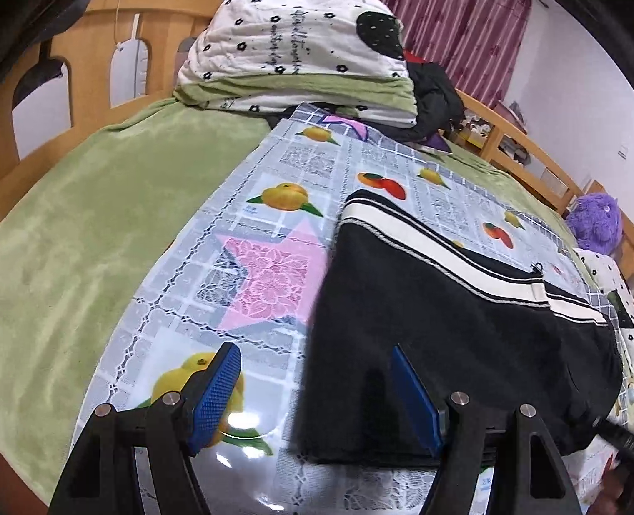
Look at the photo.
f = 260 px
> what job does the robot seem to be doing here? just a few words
folding a piece of clothing
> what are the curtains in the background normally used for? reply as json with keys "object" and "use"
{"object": "curtains", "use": "covering a window to block light and give privacy"}
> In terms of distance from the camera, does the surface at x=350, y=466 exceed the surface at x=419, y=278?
nope
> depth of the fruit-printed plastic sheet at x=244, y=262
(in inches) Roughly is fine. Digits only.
8
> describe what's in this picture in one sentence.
two dark grippers with blue pads reach over a black garment with a white stripe, laid on a fruit-patterned plastic sheet on a green-covered bed, with folded bedding behind it.
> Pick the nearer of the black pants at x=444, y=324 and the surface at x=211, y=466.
surface at x=211, y=466
